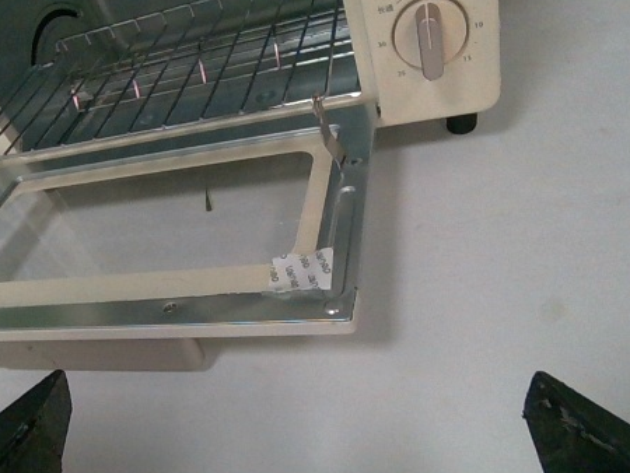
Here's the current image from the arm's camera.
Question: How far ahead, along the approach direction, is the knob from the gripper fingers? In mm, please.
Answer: 210mm

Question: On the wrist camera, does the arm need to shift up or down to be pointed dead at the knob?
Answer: Up

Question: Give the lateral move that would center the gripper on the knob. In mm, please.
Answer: Right by 82mm

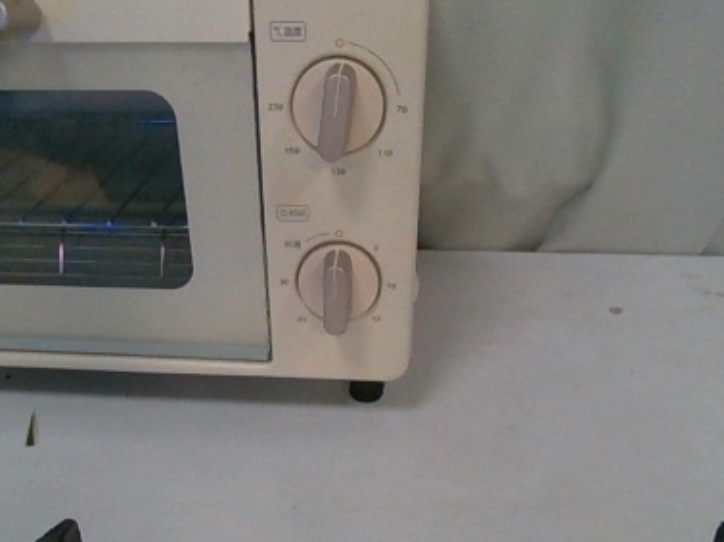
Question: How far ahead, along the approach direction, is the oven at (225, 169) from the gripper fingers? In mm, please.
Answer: 232mm

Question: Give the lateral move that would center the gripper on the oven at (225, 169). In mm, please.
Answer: Left by 47mm

